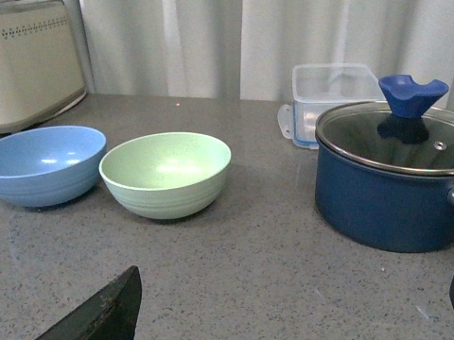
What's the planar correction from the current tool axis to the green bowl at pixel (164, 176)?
Go 11.9 centimeters to the left and 13.5 centimeters down.
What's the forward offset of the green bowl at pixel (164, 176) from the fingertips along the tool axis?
About 31.6 centimeters.
